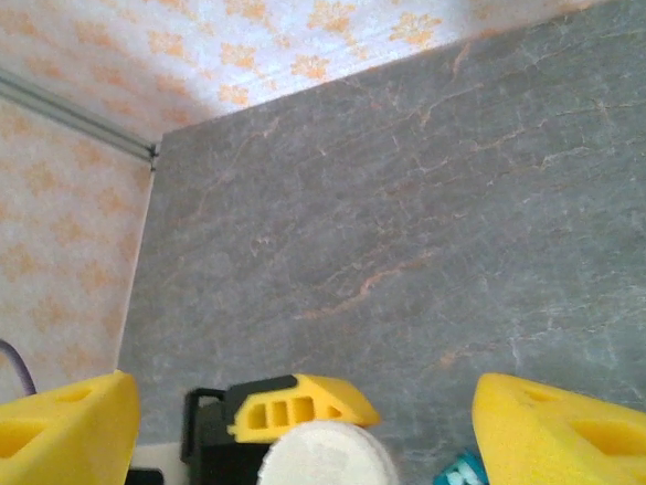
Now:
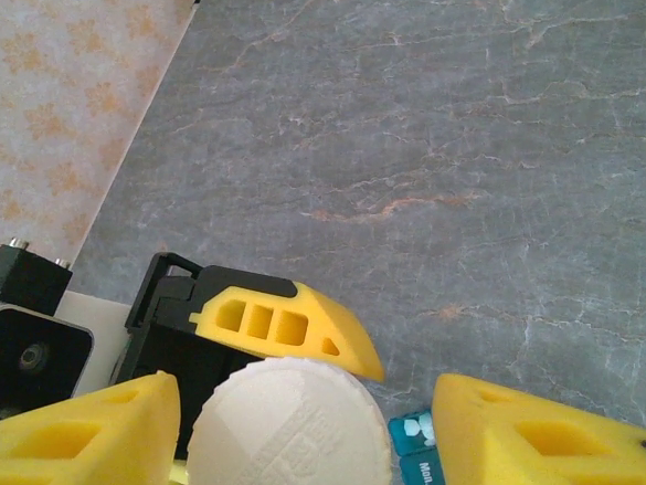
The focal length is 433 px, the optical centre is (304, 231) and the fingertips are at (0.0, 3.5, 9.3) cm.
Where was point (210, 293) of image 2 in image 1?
[236, 406]
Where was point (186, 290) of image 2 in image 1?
[219, 411]
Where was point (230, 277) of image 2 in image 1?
[247, 389]
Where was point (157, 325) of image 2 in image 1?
[205, 447]
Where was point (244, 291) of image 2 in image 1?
[260, 394]
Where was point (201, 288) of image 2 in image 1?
[229, 406]
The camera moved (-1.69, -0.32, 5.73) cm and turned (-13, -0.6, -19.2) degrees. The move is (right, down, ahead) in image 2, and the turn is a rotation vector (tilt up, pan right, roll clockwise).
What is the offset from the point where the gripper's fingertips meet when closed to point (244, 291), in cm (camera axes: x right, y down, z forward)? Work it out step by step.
In image 1: (260, 394)
Lens distortion: small
With the camera's turn undone = (260, 394) rotated by (13, 0.6, 19.2) degrees = (234, 269)
Parallax in y = 269 - 291 = -22 px
Pixels from centre = 269 - 231 = 38 px
Depth = (focal length * move down - pixels from centre * move ahead) / parallax = (433 * (-0.32) - 38 * 5.73) / (-22) = (-138.56 - 217.74) / (-22) = -356.3 / (-22) = 16.2 cm
Right of the camera = (x - centre x) * depth / focal length = (244 - 304) * 16.2 / 433 = -2.2 cm
Down from the camera = (y - centre y) * depth / focal length = (291 - 231) * 16.2 / 433 = 2.2 cm
From the fingertips = (right, down, depth) - fingertips = (-2.2, 2.2, 16.2) - (0.0, 3.5, 9.3) = (-2.2, -1.3, 6.9) cm
Would closing now pinch that exact spot? no
